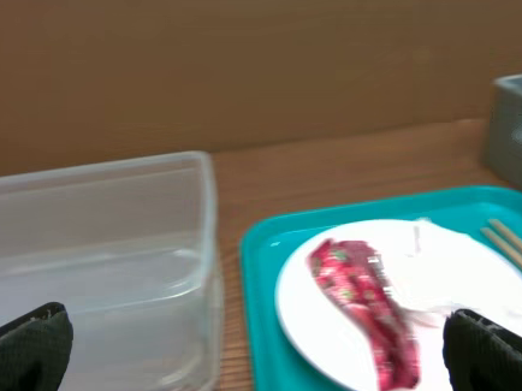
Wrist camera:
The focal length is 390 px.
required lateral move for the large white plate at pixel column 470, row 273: right
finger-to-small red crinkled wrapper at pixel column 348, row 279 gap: 9.0 in
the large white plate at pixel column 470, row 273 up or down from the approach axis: down
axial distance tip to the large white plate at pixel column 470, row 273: 6.9 in
